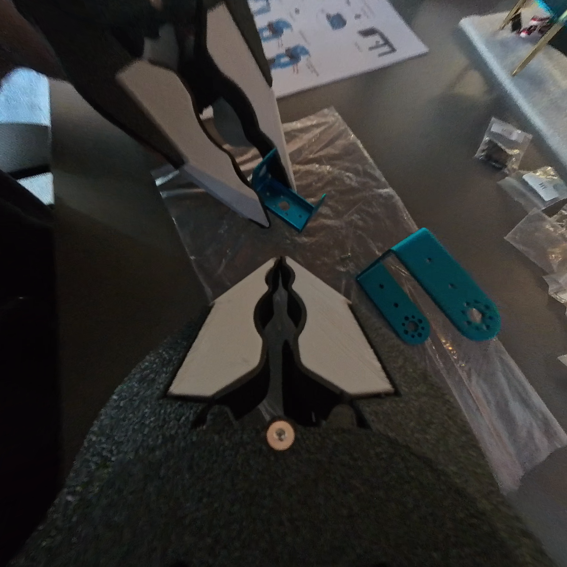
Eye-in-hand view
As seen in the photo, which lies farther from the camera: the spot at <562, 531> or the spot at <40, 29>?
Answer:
spot at <562, 531>
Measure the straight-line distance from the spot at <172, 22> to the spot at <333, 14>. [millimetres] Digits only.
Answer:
243
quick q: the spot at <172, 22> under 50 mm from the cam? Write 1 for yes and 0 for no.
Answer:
0
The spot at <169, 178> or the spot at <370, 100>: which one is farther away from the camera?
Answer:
spot at <370, 100>
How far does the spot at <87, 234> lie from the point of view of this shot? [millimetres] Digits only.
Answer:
176
